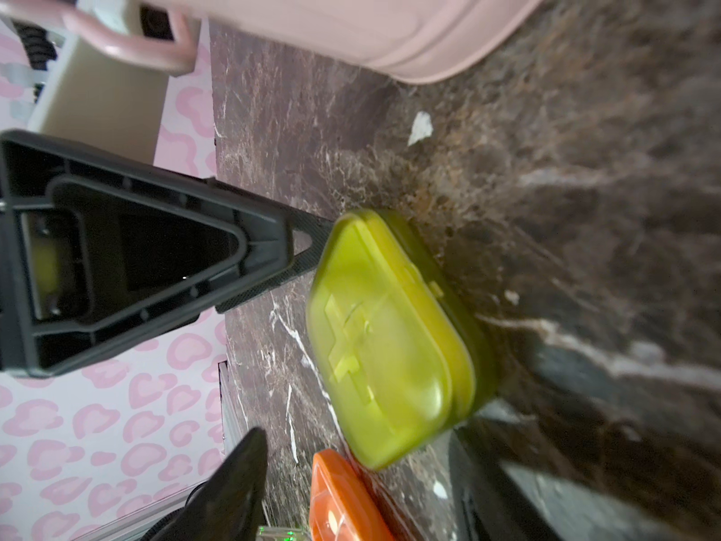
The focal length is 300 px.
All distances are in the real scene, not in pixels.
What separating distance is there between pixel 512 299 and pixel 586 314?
0.053ft

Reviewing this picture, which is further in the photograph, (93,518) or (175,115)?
(93,518)

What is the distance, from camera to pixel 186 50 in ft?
0.20

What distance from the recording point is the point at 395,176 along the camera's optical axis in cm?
11.0

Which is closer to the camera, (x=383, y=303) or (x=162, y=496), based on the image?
(x=383, y=303)

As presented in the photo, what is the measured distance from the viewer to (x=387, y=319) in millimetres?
90

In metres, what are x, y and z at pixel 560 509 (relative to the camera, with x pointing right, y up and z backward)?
(0.048, -0.054, -0.074)

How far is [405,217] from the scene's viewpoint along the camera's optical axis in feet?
0.35

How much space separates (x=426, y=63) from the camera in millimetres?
80

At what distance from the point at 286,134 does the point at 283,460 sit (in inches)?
10.12

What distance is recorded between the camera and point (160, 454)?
1.920 feet

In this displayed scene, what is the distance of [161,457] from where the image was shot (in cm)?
59.0

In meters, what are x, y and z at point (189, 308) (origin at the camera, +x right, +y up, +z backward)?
(-0.051, -0.011, -0.088)

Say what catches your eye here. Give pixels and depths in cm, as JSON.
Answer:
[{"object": "closed lime pillbox", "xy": [385, 336], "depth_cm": 9.1}]

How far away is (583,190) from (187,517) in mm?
102

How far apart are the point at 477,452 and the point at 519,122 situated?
0.256ft

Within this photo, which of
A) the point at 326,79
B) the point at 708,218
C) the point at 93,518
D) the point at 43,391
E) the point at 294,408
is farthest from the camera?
the point at 93,518

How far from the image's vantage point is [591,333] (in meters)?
0.06
